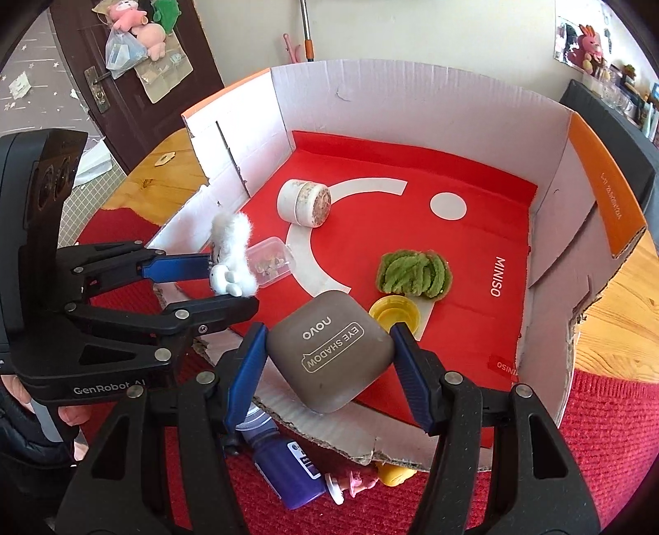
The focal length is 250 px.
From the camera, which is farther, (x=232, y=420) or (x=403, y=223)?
(x=403, y=223)

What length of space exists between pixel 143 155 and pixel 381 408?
1.444 m

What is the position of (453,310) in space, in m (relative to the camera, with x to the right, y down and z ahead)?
(0.081, 0.031, 0.148)

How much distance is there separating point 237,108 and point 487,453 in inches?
12.29

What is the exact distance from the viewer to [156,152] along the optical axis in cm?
44.0

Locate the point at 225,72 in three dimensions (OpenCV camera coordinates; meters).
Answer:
(-0.634, -1.181, 1.153)

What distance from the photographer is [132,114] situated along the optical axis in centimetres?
80.5

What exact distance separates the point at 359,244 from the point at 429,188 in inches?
3.50

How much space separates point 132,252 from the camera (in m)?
0.135

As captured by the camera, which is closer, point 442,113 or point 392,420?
point 392,420

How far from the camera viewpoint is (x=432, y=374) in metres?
0.078

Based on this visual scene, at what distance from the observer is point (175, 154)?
0.393 meters

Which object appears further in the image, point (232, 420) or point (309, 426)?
point (309, 426)

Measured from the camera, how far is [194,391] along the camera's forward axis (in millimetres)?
65

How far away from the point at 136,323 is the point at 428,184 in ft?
0.784

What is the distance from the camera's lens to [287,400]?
106 millimetres

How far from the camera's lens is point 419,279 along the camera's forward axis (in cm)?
13.9

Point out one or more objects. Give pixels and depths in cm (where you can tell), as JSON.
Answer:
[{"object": "clear small box", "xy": [272, 261]}, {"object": "yellow toy", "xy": [396, 473], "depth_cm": 9.1}, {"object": "rabbit toy", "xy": [233, 251], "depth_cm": 12.8}, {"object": "white round jar", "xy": [305, 202], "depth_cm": 18.2}, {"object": "yellow lid", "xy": [396, 315], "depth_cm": 14.8}, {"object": "grey-brown eye shadow case", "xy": [332, 350], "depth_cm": 10.4}]
